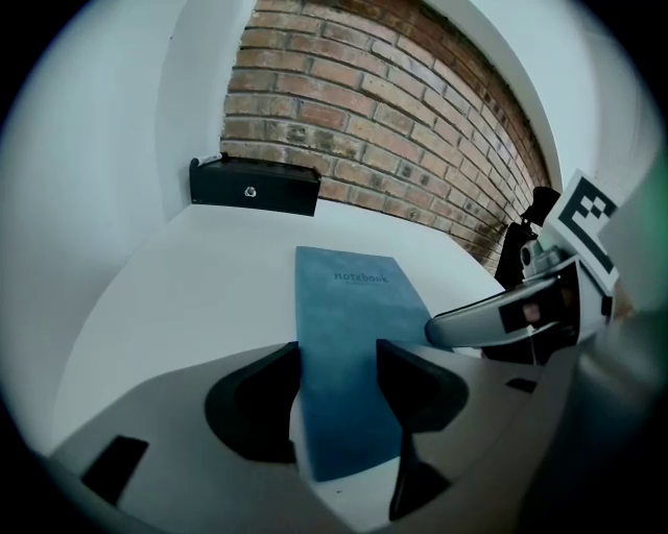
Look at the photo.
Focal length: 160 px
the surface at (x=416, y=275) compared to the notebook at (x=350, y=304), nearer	The notebook at (x=350, y=304).
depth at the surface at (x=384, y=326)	121 mm.
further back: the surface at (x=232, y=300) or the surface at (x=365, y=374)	The surface at (x=232, y=300).
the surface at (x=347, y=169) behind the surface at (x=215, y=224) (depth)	185 mm.
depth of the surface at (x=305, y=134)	309 mm.
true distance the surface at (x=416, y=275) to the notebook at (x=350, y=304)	169 mm.
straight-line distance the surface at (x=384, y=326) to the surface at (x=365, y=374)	40 mm.
